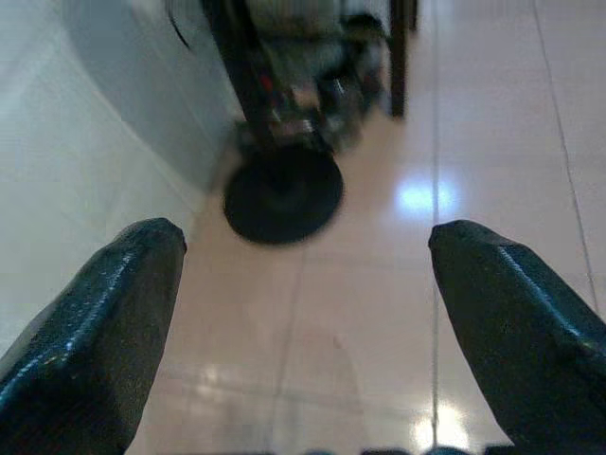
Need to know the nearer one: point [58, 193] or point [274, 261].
Point [58, 193].
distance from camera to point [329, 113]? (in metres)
0.831 metres.
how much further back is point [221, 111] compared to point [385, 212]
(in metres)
0.135 metres.
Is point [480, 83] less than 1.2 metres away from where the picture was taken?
Yes.
